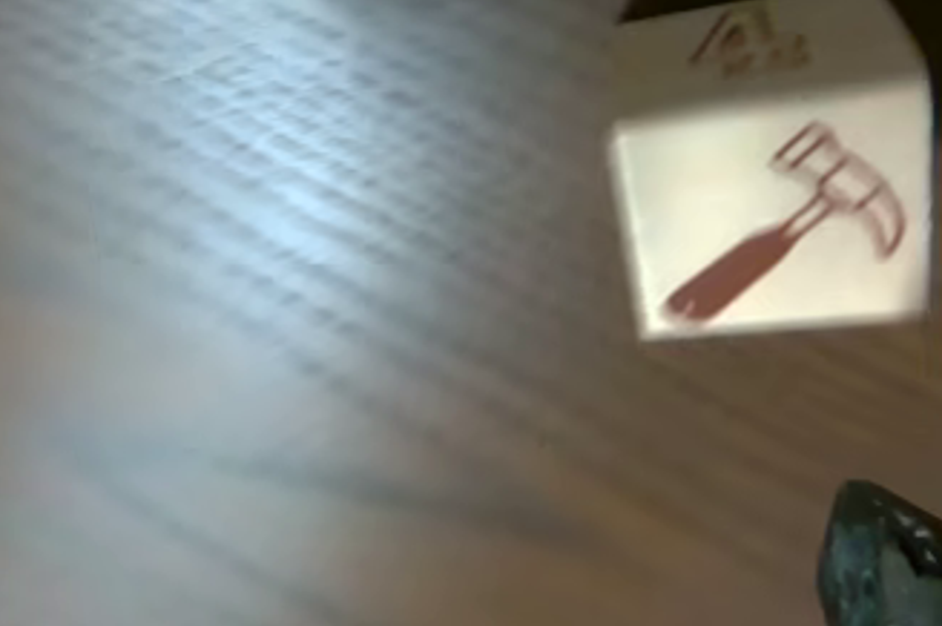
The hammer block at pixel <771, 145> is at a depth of 9.6 cm.
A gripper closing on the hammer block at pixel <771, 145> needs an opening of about 3.1 cm.
